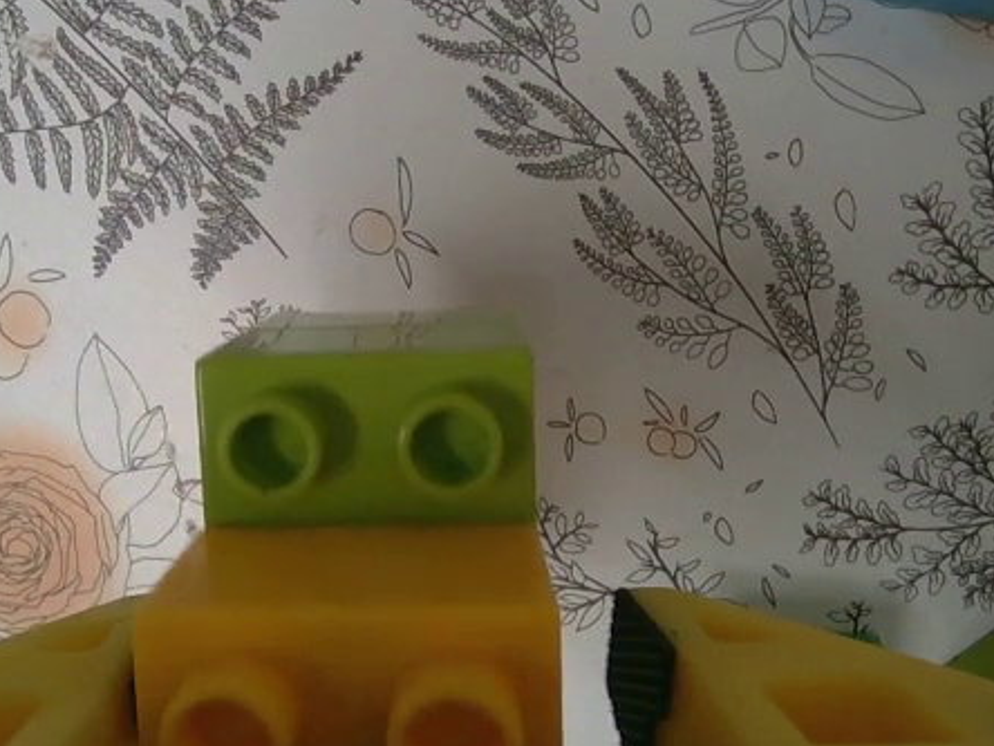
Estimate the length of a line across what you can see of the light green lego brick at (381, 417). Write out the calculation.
True size ≈ 3.3 cm
Endpoints: (200, 420), (532, 415)
Size in the image = √((532 - 200)² + (420 - 415)²) = 332 px
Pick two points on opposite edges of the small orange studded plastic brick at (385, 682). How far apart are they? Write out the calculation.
True size ≈ 3.5 cm
Endpoints: (137, 686), (558, 680)
Size in the image = √((558 - 137)² + (686 - 680)²) = 421 px
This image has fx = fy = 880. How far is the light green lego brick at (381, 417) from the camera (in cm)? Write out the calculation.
Depth = focal length × true size / size in the image = 880 × 3.3 / 332 = 8.7 cm
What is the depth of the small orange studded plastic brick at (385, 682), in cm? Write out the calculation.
Depth = focal length × true size / size in the image = 880 × 3.5 / 421 = 7.3 cm
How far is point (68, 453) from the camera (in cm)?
16.3
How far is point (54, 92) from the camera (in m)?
0.156
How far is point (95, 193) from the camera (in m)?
0.157
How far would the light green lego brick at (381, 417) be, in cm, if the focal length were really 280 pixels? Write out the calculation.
Depth = focal length × true size / size in the image = 280 × 3.3 / 332 = 2.8 cm
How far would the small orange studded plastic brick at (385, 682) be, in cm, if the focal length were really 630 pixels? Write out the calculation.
Depth = focal length × true size / size in the image = 630 × 3.5 / 421 = 5.2 cm
